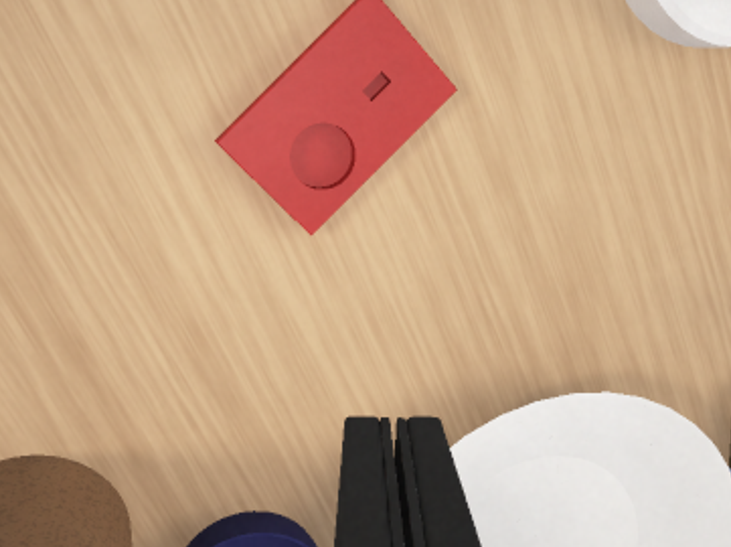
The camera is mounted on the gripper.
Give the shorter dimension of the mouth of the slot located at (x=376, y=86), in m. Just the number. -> 0.005
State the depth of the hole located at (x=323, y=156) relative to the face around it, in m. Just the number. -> 0.006
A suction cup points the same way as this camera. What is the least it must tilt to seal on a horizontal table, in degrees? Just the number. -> 23
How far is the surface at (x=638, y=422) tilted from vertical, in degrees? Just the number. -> 60
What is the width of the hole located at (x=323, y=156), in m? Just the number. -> 0.023
